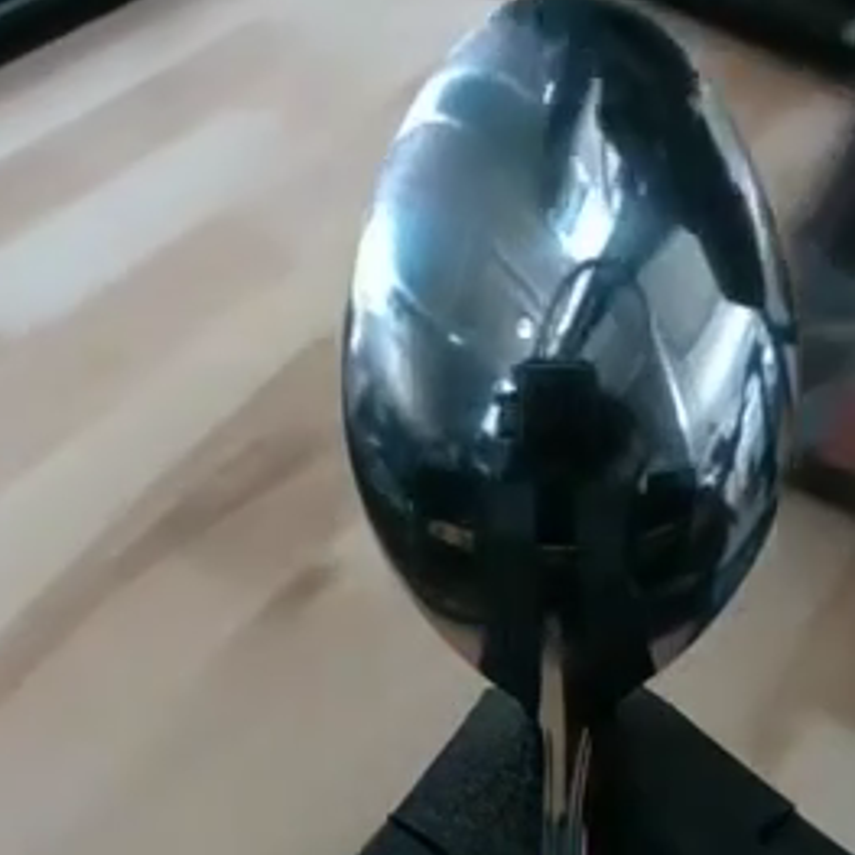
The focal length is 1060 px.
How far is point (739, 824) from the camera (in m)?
0.074
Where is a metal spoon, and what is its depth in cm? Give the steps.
Location: (573, 307)
Edges: (385, 551), (755, 551)
Apparent size = 755 - 385 = 370 px
True size: about 3.2 cm
Depth = focal length * true size / apparent size = 1060 * 3.2 / 370 = 9.2 cm
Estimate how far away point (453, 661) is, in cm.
28.0
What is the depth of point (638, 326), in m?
0.084
